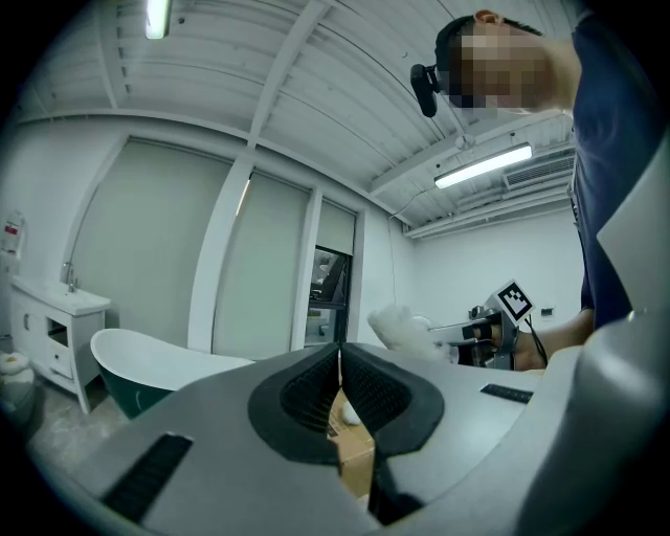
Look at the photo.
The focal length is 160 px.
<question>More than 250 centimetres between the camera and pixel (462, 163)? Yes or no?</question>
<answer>no</answer>
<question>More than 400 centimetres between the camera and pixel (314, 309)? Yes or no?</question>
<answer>no</answer>
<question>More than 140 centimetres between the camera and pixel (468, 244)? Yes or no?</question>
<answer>yes</answer>
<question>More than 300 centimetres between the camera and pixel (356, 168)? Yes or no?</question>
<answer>no</answer>
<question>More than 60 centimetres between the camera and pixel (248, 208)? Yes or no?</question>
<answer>yes</answer>
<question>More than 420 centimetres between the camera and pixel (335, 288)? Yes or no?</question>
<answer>no</answer>
